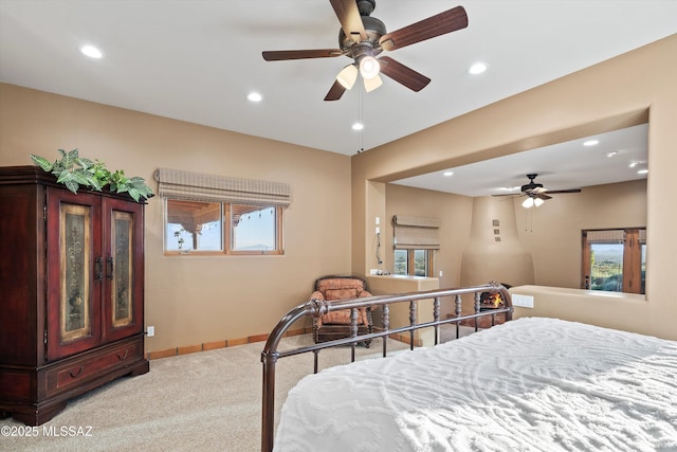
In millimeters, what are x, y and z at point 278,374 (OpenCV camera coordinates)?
(-624, 1545, 3395)

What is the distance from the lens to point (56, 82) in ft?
10.3

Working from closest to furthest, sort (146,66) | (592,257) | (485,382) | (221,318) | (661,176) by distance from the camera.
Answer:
(485,382)
(661,176)
(146,66)
(221,318)
(592,257)

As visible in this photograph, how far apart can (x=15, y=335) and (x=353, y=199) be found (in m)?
4.31

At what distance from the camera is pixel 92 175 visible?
2.83 meters

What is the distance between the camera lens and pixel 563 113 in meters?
2.91

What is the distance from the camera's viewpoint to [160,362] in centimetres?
371

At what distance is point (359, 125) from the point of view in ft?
13.7

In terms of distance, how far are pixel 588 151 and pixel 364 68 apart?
3978 millimetres

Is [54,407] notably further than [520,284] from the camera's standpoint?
No

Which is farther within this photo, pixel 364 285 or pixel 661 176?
pixel 364 285

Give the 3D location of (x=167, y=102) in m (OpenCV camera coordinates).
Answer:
(-1.87, -1.35, 3.56)

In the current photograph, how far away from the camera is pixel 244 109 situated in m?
3.74

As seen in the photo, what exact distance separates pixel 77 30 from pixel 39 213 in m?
1.41

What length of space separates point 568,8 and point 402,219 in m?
4.67

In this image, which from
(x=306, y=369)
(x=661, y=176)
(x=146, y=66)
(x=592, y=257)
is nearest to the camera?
(x=661, y=176)

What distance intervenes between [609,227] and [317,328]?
6306 mm

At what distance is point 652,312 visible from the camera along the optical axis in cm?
243

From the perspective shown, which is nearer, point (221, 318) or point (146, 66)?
point (146, 66)

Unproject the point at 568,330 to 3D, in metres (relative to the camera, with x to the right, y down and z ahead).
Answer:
(1.38, 0.63, 1.95)

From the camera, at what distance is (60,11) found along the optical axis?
2.19 m

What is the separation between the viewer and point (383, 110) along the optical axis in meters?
3.71

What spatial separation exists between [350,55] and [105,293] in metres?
2.97
